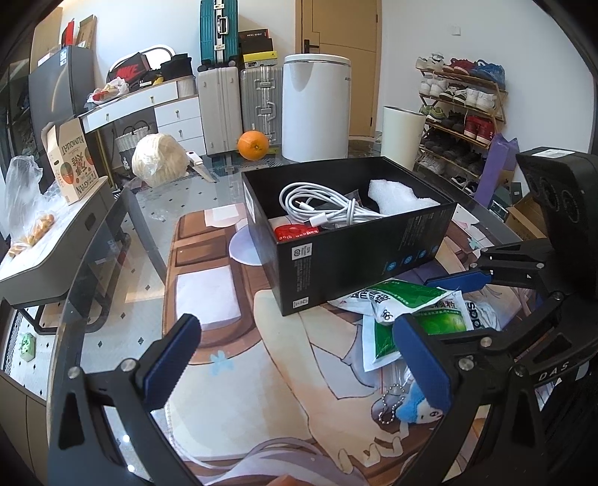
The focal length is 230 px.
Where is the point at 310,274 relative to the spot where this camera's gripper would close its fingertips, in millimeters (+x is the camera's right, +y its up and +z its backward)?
(8, 17, -24)

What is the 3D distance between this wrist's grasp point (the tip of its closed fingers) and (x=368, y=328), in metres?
0.06

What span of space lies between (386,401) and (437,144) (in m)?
1.84

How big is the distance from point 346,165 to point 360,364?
0.21m

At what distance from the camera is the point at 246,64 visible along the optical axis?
126.5 cm

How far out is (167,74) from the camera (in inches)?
42.58

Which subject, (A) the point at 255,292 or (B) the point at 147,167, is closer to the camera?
(A) the point at 255,292

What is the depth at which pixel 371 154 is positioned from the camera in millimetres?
499

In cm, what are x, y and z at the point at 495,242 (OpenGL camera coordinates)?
(30.0, 0.9, -25.2)

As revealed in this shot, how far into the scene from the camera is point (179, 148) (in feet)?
1.33

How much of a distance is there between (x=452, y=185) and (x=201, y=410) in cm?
55.5

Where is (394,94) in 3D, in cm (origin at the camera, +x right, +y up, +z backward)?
(98.7, 157.2, -181.0)

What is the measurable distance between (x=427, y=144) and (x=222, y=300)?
6.144ft

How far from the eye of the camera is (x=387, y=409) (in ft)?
0.38

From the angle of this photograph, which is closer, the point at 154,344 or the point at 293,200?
the point at 154,344

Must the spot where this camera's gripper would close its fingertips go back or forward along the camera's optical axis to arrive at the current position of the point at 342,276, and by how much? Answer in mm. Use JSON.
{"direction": "forward", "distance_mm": 40}

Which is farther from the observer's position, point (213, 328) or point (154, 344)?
point (213, 328)

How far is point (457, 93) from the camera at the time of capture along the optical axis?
3.184 feet

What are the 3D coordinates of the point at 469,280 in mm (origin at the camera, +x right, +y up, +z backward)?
(139, -26, -147)

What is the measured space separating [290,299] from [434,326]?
10.5 centimetres

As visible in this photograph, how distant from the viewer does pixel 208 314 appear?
0.17 meters

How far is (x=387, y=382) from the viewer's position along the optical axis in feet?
0.43

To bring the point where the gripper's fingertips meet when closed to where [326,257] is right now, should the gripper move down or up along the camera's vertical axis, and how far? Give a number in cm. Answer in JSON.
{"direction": "up", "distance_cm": 2.9}

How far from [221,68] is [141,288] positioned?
5.421 ft

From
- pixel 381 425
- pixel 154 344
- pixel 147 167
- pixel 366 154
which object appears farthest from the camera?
pixel 366 154

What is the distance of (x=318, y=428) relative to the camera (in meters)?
0.11

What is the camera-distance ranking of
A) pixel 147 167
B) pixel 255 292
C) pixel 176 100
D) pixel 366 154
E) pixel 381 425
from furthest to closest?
pixel 176 100
pixel 366 154
pixel 147 167
pixel 255 292
pixel 381 425
